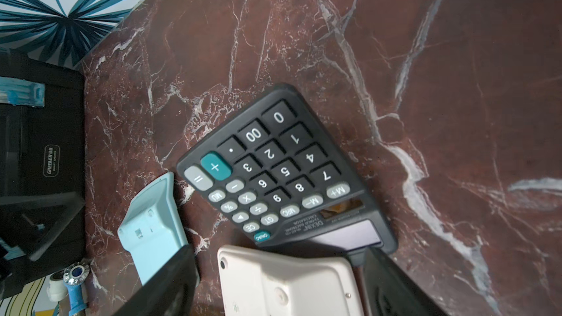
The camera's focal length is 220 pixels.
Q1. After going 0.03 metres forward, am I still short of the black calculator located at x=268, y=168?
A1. yes

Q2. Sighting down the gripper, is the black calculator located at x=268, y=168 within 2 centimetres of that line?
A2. yes

